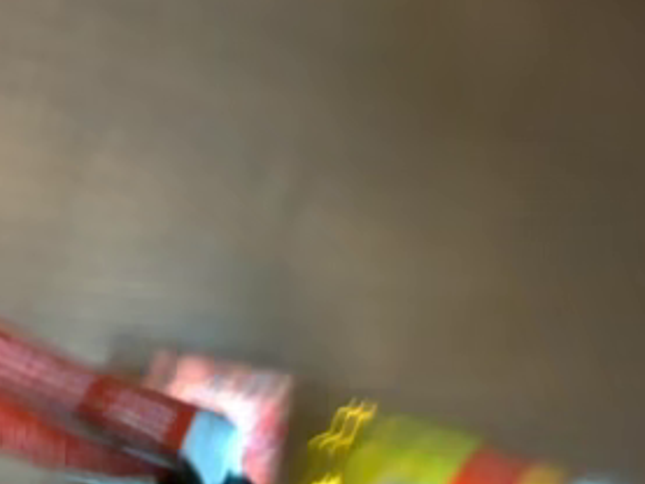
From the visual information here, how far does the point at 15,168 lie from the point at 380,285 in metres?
0.179

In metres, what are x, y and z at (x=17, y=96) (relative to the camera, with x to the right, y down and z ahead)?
(-0.106, -0.051, 0.250)

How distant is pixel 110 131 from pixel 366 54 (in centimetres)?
13.4

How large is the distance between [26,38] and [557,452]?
1.184ft

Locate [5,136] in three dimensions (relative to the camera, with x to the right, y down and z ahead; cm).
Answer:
(-10.9, -3.7, 24.8)

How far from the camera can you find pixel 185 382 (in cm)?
29.3

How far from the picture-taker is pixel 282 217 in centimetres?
32.4

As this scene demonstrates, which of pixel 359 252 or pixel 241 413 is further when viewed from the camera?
pixel 359 252

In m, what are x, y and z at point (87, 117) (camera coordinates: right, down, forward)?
(-0.086, -0.046, 0.266)

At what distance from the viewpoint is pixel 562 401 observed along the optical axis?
452mm

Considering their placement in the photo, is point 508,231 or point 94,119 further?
point 508,231

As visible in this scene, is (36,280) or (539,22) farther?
(539,22)

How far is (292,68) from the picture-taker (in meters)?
0.325

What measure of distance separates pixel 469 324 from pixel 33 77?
0.817 ft

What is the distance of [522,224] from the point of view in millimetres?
426

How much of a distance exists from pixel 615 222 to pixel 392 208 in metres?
0.184

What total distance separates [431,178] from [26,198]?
202mm

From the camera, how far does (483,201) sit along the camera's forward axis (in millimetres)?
405

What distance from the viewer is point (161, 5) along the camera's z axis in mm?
285

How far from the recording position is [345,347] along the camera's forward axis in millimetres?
348

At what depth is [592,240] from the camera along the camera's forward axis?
18.39 inches

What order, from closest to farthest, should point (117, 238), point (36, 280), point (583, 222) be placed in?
point (36, 280)
point (117, 238)
point (583, 222)

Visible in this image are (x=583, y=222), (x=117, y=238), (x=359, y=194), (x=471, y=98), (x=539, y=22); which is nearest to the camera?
(x=117, y=238)
